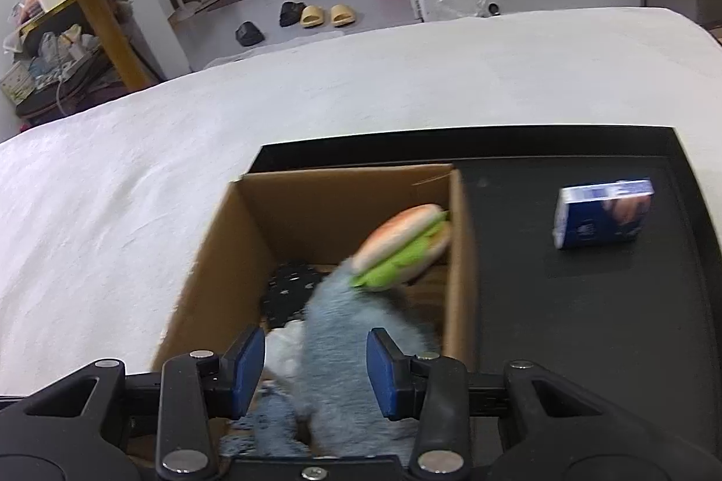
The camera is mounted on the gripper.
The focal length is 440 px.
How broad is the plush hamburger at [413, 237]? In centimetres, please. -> roughly 2.9 cm
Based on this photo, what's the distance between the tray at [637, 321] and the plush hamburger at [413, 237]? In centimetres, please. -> roughly 16.7 cm
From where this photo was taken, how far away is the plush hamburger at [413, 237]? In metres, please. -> roughly 0.195 m
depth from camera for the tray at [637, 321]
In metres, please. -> roughly 0.213 m
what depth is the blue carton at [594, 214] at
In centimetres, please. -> roughly 23.3 cm
